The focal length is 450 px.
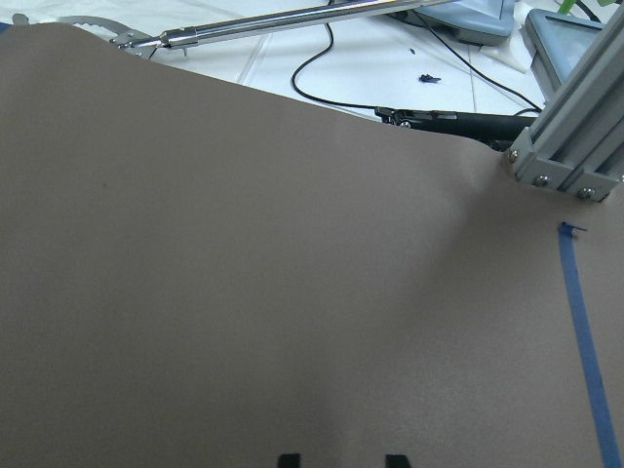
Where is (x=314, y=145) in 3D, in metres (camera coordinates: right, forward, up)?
(0.001, 0.299, 0.060)

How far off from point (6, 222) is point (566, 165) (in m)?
0.33

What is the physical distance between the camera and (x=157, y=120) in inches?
11.21

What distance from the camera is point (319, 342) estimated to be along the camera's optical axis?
21.8 cm

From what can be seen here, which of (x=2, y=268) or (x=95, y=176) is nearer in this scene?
(x=2, y=268)

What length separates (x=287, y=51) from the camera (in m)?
0.54

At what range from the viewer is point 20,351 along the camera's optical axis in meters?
0.19

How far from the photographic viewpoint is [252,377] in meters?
0.20

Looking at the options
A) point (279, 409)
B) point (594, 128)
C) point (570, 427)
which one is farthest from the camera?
point (594, 128)

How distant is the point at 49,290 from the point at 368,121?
8.89 inches

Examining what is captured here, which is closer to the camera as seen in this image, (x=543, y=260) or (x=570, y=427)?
(x=570, y=427)

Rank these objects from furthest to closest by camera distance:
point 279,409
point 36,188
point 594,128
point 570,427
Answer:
point 594,128
point 36,188
point 570,427
point 279,409

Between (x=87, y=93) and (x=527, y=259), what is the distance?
0.963 feet

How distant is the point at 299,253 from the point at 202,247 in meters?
0.05

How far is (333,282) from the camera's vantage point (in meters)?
0.24

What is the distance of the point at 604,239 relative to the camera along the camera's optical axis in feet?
0.98

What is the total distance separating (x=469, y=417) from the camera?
21.0cm

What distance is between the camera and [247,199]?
26.2cm

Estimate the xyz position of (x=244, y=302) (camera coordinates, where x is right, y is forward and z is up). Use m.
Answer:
(-0.033, 0.223, -0.032)

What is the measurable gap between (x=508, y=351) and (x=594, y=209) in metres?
0.14

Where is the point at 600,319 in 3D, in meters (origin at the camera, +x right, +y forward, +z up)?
(0.165, 0.259, -0.047)

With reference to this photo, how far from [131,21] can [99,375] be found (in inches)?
18.14
